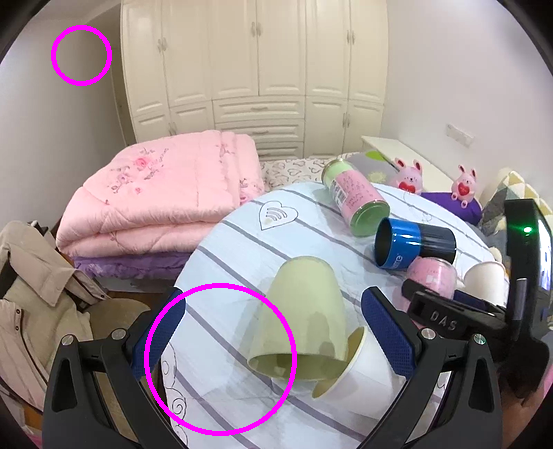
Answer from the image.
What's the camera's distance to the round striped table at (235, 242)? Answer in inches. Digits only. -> 11.4
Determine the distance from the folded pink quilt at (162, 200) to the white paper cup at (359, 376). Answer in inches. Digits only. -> 28.7
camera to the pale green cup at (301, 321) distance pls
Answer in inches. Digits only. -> 5.3
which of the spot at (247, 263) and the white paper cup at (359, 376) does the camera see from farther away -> spot at (247, 263)
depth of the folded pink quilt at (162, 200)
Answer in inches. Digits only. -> 26.0
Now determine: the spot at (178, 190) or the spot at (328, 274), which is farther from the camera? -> spot at (178, 190)
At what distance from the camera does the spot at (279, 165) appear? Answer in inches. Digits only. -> 57.5
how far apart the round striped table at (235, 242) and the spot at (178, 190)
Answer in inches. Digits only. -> 21.5
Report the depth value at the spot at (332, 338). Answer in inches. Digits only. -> 4.9
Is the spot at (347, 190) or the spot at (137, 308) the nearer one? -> spot at (347, 190)
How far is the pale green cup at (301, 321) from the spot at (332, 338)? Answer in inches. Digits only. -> 1.0
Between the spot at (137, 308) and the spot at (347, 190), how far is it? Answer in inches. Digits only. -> 23.5
